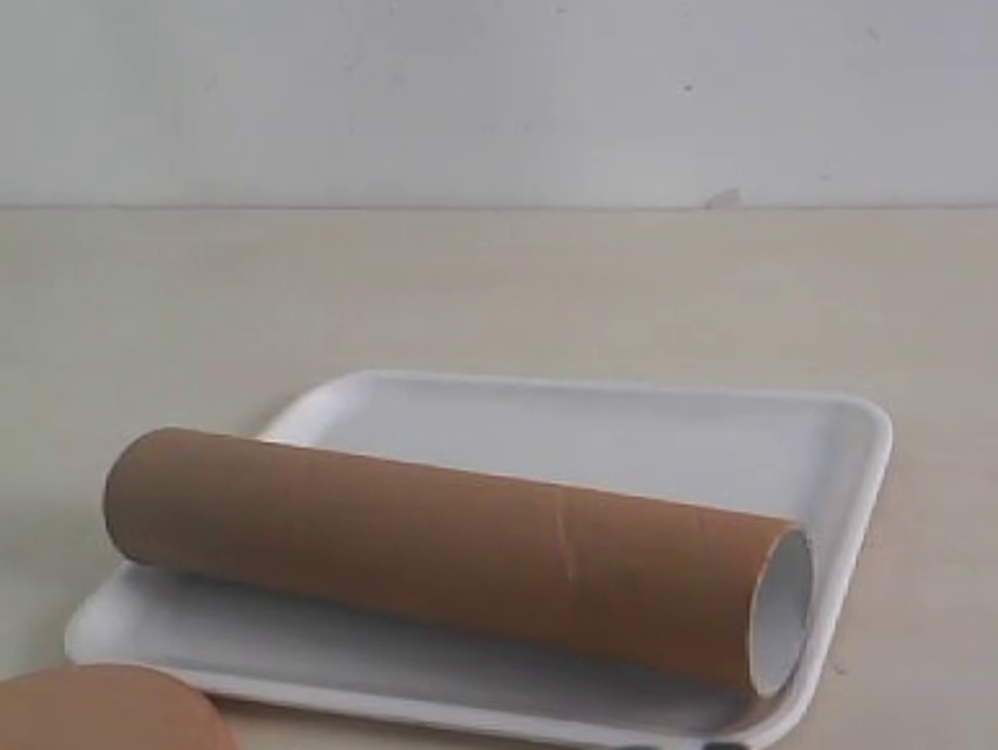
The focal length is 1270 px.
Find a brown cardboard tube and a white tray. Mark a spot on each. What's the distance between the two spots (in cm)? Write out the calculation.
Brown cardboard tube: pixel (676, 588), depth ≈ 35.7 cm
White tray: pixel (789, 453), depth ≈ 49.5 cm
Gap across the image ≈ 6.0 cm
Depth gap = 49.5 − 35.7 = 13.8 cm
Distance = √(gap across the image² + depth gap²) = √(6.0² + 13.8²) = 15.0 cm
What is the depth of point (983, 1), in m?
0.610
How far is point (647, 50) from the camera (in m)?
0.674
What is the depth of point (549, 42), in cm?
68.8
